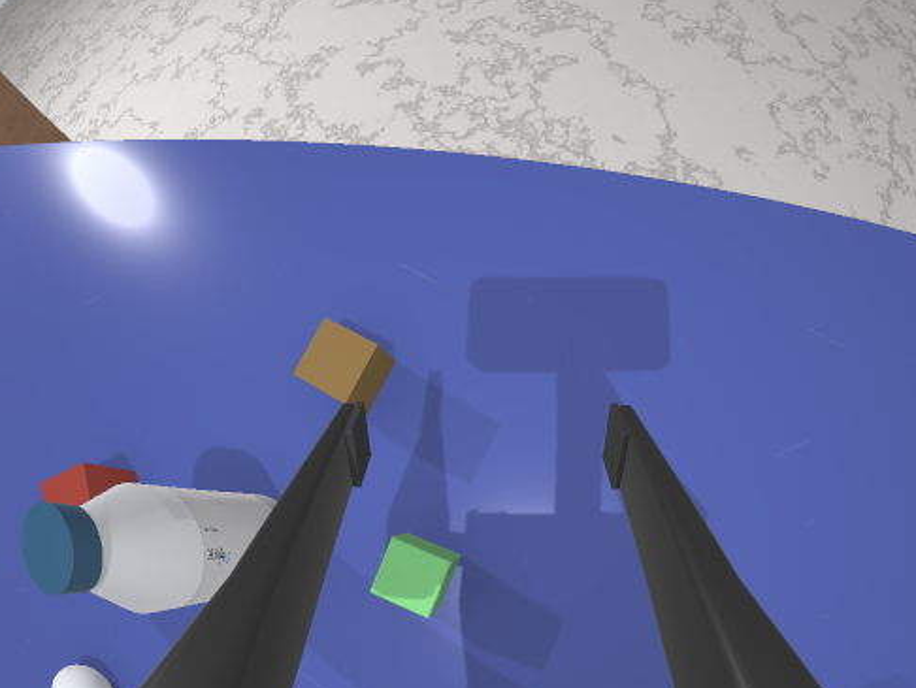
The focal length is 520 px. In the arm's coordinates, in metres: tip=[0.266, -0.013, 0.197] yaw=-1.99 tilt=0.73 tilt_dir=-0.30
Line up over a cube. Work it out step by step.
Cube: at (415, 573)
Where the gripper would land if it went straight down: (512, 458)
Offset right in the picture: about -0.040 m
Offset up in the picture: about -0.054 m
Picture right, in the arm's axes = (cos(yaw), sin(yaw)) = (cos(-1.99), sin(-1.99)) = (-0.407, -0.913)
Picture up, in the arm's axes = (-sin(yaw), cos(yaw)) = (0.913, -0.407)
Move = offset right * picture right + offset up * picture up = -0.040 * (-0.407, -0.913) + (-0.054) * (0.913, -0.407) = (-0.033, 0.058) m
Goal = tip + move = (0.266, -0.013) + (-0.033, 0.058) = (0.233, 0.045) m
Length of the move = sqrt((-0.033)^2 + 0.058^2) = 0.067 m
Lined up to begin with (within 0.02 m)? 0.067 >= 0.02, so no
